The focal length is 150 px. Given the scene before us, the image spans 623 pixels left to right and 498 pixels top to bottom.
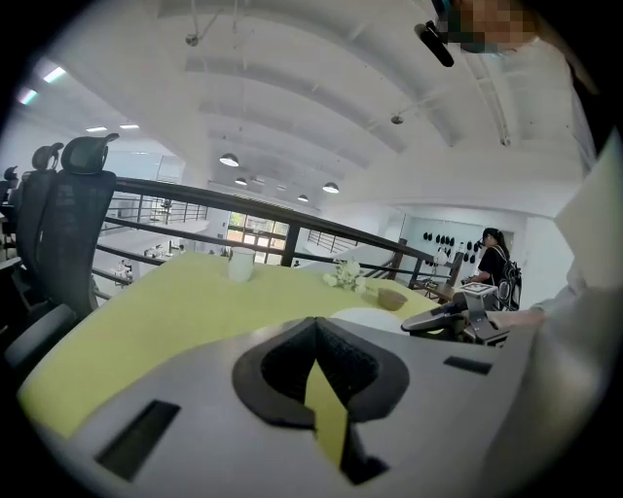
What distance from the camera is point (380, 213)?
4.00 meters

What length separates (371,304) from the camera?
473 millimetres

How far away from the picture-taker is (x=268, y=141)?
3884 mm

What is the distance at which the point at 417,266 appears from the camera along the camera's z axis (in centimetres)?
135.1

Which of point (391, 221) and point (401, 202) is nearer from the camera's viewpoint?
point (401, 202)

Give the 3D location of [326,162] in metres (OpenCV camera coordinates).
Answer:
(0.503, -2.893, 4.558)

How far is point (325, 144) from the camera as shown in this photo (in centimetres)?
376.3

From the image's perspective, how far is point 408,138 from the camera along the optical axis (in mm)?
2620

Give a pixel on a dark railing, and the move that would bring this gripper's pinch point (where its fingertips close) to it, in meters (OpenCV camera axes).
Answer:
(244,203), offset (-0.324, -0.264, 0.535)

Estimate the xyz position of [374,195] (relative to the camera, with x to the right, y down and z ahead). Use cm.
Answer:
(185.3, -155.0, 403.3)

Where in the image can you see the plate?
[375, 316]

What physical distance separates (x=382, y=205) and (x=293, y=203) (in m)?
4.28

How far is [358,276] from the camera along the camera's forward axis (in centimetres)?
57.8

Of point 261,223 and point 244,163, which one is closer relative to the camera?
point 244,163

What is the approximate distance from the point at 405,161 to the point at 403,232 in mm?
2325

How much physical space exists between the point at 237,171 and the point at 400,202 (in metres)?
5.96

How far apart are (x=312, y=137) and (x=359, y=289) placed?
176.33 inches

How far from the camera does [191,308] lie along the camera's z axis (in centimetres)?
23.0

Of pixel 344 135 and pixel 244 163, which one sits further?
pixel 244 163
